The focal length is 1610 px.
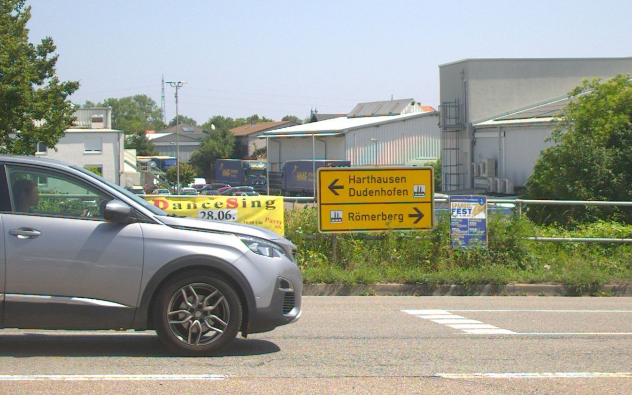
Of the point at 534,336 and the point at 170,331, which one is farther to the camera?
the point at 534,336

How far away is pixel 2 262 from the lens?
41.4ft

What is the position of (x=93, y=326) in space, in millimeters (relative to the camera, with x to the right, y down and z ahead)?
(-1756, 1014, 12737)

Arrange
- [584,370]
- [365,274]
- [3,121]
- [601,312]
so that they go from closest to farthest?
[584,370], [601,312], [365,274], [3,121]

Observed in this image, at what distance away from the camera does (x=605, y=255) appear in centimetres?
2531

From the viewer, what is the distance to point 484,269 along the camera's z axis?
2280 cm

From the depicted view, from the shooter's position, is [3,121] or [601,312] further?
[3,121]

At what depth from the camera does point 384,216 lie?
25.1 meters

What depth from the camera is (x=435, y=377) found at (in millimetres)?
11928

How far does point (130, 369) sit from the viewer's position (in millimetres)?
12201

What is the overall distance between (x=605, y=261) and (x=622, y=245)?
65cm

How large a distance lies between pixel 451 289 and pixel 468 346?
25.9 feet

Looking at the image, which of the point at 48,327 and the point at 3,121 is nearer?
the point at 48,327

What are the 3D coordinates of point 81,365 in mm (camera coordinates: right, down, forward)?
(-1786, 1271, 12302)

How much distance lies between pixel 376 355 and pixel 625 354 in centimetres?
218

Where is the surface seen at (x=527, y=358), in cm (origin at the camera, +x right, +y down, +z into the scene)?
(177, 133, 1338)

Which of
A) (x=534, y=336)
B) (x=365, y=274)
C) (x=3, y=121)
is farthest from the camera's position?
(x=3, y=121)

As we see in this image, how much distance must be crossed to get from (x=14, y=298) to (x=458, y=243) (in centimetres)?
1339

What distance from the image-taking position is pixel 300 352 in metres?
13.5

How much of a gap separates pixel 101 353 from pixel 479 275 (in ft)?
34.0

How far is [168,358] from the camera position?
12.8 metres

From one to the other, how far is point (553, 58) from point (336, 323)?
206 feet

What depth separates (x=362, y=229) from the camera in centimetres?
2500
